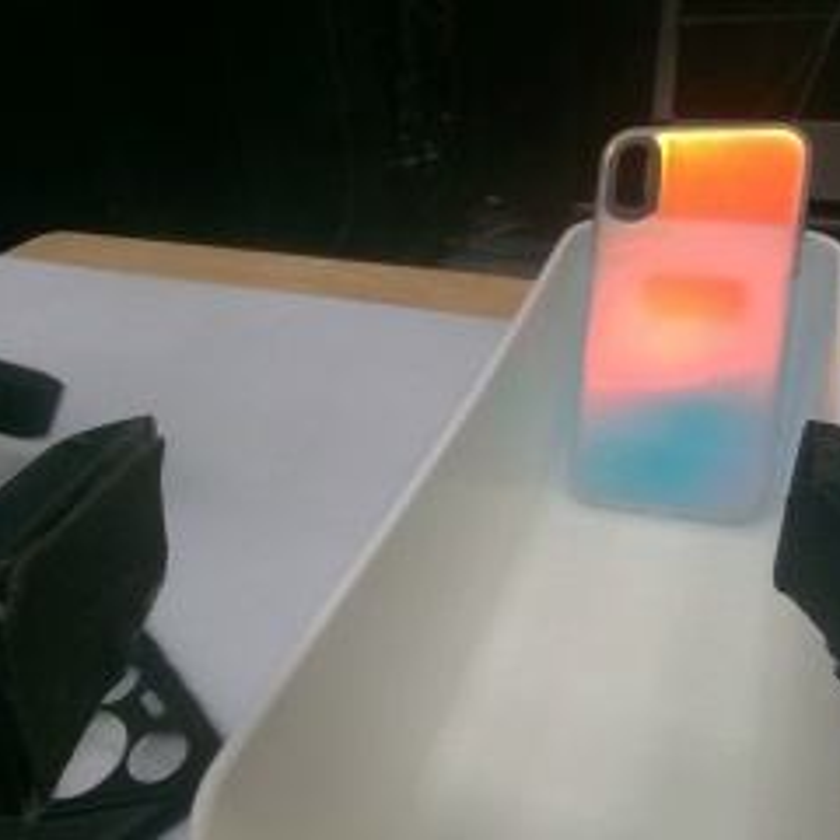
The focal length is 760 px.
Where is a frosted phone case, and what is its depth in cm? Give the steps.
Location: (701, 187)
Endpoints: (669, 512), (707, 129)
Apparent size = sqrt((707 - 669)^2 + (512 - 129)^2) = 385 px
True size ≈ 14.4 cm
Distance from the camera = focal length * true size / apparent size = 760 * 14.4 / 385 = 28.4 cm
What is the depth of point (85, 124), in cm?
149.3
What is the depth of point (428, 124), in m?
2.025
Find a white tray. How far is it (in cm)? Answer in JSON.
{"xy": [558, 673], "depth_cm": 24.4}
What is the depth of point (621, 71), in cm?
158.6
